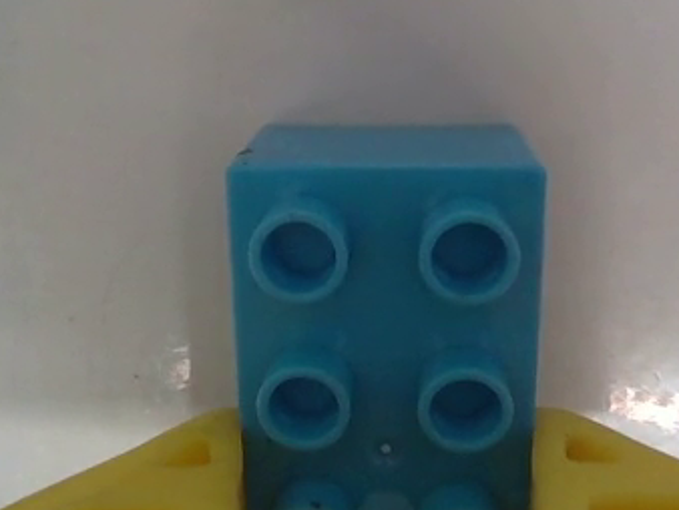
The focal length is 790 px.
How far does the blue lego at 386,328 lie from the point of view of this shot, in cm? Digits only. 8
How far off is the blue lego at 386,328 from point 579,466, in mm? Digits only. 23
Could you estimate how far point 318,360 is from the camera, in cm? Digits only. 8
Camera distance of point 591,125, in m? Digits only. 0.09
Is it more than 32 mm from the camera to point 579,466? Yes
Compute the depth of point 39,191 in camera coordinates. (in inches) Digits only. 4
